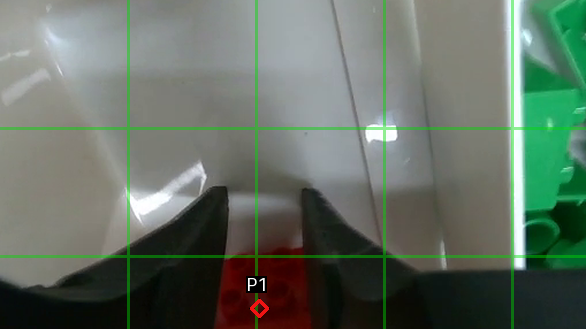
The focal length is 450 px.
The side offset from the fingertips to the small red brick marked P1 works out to 0.3cm to the left.
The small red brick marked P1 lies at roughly 14.3cm from the camera.
